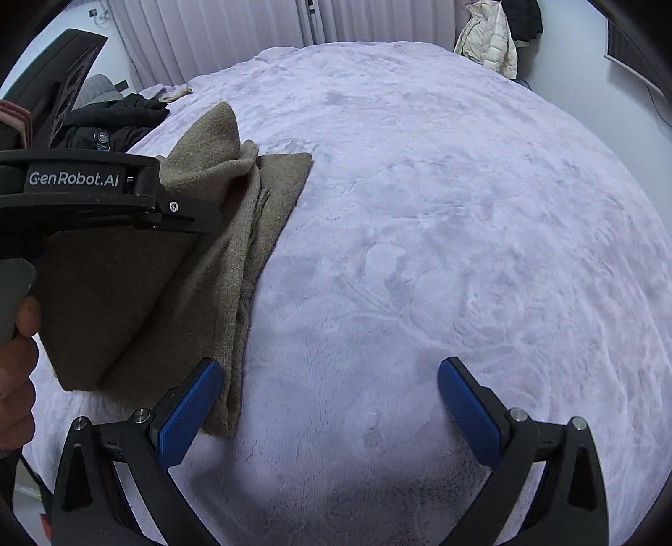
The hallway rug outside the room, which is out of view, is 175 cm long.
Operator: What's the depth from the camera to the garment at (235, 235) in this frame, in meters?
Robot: Estimated at 0.157 metres.
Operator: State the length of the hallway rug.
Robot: The hallway rug is 175 cm long.
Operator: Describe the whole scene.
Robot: A gripper with two jaws is held over a bed-like surface covered in a pale lavender, plush fabric. A folded brown cloth lies on the left, next to another black device held by a hand. Curtains, hanging coats and a pile of dark clothing are visible in the background.
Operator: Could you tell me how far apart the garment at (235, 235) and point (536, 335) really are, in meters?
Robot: Roughly 0.192 metres in a straight line.
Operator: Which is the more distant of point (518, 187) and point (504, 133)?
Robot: That's point (504, 133).
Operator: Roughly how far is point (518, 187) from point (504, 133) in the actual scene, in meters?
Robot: Straight line: 0.122 metres.
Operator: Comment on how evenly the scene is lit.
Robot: The scene is lit fairly evenly with soft indoor light, though the edges of the picture are dark.
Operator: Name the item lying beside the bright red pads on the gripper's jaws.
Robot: The jaw pads are blue, not red; a brown cloth is beside them.
